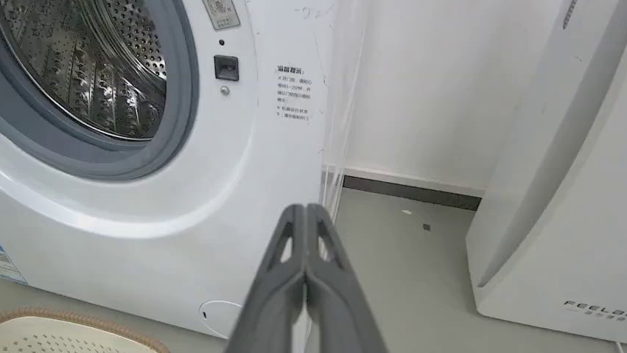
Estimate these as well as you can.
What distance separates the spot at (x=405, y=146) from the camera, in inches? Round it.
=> 36 in.
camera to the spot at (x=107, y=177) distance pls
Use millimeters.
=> 454 mm.
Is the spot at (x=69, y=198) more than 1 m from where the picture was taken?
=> No.
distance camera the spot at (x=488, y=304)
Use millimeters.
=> 663 mm.
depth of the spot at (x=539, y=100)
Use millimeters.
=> 567 mm.
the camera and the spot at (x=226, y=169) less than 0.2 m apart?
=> No.
